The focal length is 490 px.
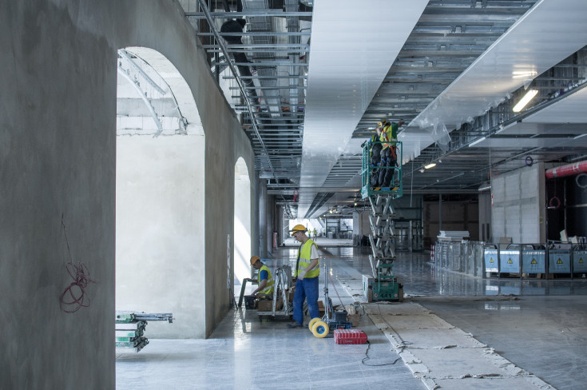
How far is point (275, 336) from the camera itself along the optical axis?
331 inches

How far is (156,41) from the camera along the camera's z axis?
543cm

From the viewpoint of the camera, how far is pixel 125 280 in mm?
8188

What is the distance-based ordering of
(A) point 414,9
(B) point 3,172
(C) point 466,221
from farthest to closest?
(C) point 466,221
(A) point 414,9
(B) point 3,172

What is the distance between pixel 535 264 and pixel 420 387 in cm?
1397

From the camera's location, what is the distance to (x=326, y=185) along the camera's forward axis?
2820cm

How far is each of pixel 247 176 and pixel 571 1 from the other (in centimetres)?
1147

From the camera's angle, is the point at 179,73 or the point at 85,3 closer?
the point at 85,3

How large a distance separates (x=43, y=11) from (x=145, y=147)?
5563 mm

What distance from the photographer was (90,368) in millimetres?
3766

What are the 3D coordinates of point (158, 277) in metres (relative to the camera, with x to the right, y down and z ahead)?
(-2.25, 1.38, 8.18)

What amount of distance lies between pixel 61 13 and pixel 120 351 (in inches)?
220

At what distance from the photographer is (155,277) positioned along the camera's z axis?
26.8 feet

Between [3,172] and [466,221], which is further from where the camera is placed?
[466,221]

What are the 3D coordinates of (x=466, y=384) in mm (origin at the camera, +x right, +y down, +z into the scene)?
(2042, 2245, 5816)

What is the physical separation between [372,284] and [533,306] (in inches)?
149

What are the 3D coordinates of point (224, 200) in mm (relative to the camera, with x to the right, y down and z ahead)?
(-1456, 109, 10297)

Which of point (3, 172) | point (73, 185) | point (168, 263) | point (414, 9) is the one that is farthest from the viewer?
point (168, 263)

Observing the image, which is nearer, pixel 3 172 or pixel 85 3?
pixel 3 172

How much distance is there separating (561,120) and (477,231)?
28.9 meters

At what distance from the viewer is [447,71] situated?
936cm

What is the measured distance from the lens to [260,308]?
31.8ft

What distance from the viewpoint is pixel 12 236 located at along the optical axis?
8.75 ft
